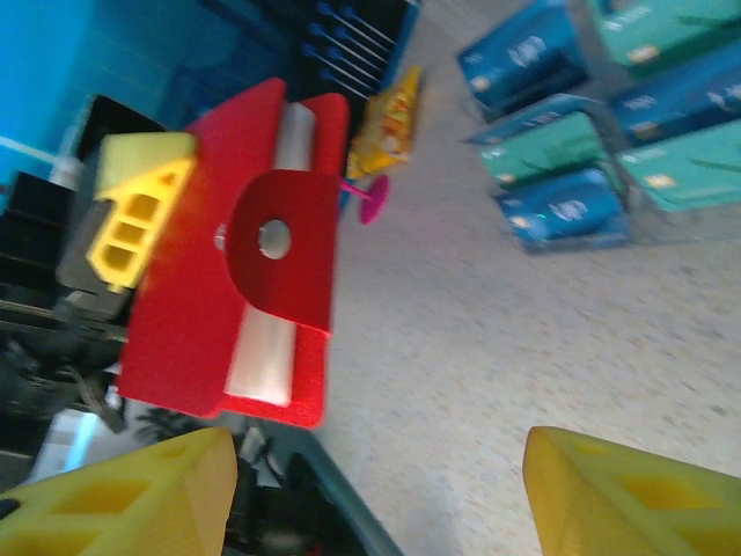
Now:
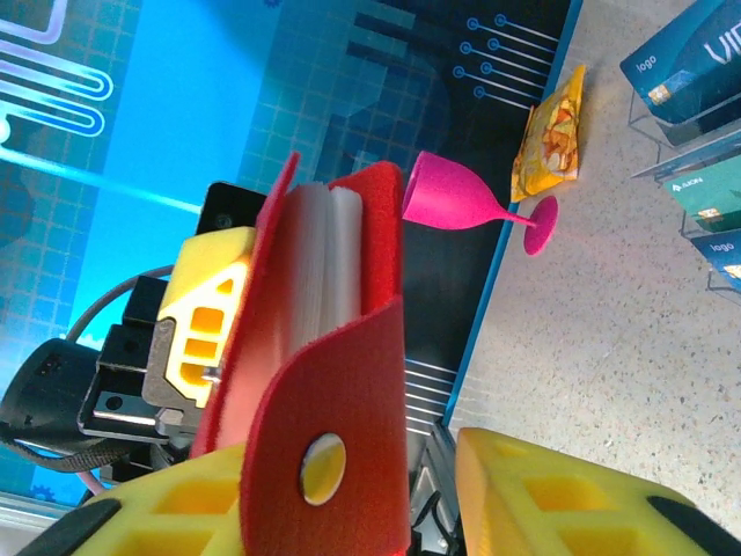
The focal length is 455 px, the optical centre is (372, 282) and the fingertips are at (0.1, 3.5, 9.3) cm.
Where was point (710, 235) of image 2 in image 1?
[505, 194]
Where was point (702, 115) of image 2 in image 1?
[506, 104]
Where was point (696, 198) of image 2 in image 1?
[498, 165]
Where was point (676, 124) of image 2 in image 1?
[491, 107]
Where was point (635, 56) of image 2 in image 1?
[468, 52]
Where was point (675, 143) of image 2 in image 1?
[488, 121]
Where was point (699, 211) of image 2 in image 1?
[499, 175]
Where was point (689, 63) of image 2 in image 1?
[501, 63]
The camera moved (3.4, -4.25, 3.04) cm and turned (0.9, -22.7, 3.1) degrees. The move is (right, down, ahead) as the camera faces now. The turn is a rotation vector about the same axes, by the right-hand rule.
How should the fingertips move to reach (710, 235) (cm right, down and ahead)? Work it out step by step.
Same point in image 1: (505, 194)
Lens distortion: small
Without the rotation = (505, 194) rotated by (-0.9, 22.7, -3.1) degrees = (733, 168)
Parallax in y = 168 − 235 = -67 px
Pixels from centre = 168 − 282 = -114 px
Depth = (focal length × move down − pixels from centre × move ahead) ÷ parallax = (455 × (-4.25) − (-114) × 3.04) ÷ (-67) = (-1933.75 − (-346.56)) ÷ (-67) = -1587.19 ÷ (-67) = 23.7 cm
Right of the camera ≈ 17.9 cm
Down from the camera ≈ -2.5 cm
Offset = (right, down, depth) − fingertips = (17.9, -2.5, 23.7) − (0.1, 3.5, 9.3) = (17.8, -6.0, 14.4) cm
Is that point where the fingertips would close? no
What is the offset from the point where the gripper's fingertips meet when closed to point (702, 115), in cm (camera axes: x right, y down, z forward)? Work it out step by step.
Same point in image 1: (506, 104)
Lens distortion: small
Without the rotation = (506, 104) rotated by (-0.9, 22.7, -3.1) degrees = (726, 59)
Parallax in y = 59 − 115 = -56 px
Pixels from centre = 59 − 282 = -223 px
Depth = (focal length × move down − pixels from centre × move ahead) ÷ parallax = (455 × (-4.25) − (-223) × 3.04) ÷ (-56) = (-1933.75 − (-677.92)) ÷ (-56) = -1255.83 ÷ (-56) = 22.4 cm
Right of the camera ≈ 16.5 cm
Down from the camera ≈ -8.3 cm
Offset = (right, down, depth) − fingertips = (16.5, -8.3, 22.4) − (0.1, 3.5, 9.3) = (16.4, -11.8, 13.1) cm
Is that point where the fingertips would close? no
